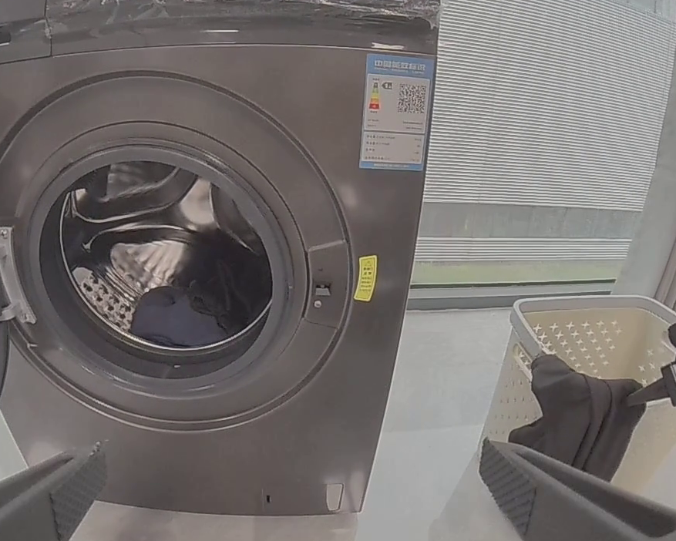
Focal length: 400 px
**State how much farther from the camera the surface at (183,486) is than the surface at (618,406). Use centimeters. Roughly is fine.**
That's about 11 centimetres.

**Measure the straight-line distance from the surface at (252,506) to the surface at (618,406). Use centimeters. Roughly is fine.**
Approximately 57 centimetres.

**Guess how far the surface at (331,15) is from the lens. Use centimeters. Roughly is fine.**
About 31 centimetres from the camera.

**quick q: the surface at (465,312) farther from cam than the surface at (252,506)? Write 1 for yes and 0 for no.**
1

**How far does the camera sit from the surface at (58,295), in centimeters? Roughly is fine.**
It's 43 centimetres away.

